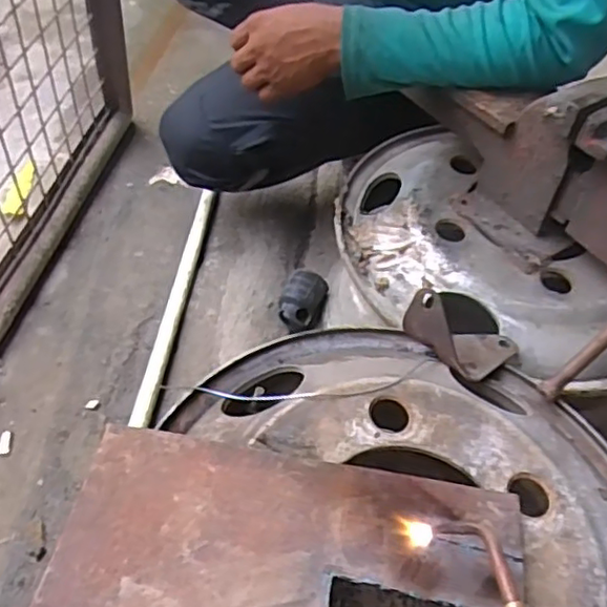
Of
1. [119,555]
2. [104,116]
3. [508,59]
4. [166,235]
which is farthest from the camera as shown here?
[104,116]

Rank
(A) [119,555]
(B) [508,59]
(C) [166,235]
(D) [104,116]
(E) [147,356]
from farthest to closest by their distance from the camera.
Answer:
(D) [104,116] → (C) [166,235] → (E) [147,356] → (B) [508,59] → (A) [119,555]

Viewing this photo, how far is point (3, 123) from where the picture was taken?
768 millimetres

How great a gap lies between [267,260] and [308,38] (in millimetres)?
343

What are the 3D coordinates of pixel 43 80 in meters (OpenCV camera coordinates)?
(-0.348, -0.298, 0.868)

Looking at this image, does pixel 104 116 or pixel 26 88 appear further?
pixel 104 116

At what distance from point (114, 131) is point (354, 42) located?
57.5cm

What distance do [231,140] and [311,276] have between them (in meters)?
0.208

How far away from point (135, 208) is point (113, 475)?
62.1 cm

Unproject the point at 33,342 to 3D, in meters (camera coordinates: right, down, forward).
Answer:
(-0.343, 0.050, 0.823)

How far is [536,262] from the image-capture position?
0.685m

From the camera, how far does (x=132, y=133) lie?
1.170 m

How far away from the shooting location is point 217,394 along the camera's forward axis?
566mm

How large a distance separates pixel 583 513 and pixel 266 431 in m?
0.251

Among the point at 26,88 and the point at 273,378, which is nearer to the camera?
the point at 273,378

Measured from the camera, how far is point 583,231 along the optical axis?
657 millimetres

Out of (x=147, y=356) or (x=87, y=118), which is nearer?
(x=147, y=356)

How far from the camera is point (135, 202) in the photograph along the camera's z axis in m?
1.029

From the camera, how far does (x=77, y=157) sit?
3.265 ft

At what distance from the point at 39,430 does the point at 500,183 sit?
590 mm

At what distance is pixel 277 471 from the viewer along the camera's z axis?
1.587ft

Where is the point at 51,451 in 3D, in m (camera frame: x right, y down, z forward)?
(-0.279, 0.164, 0.720)

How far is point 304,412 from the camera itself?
0.527 m
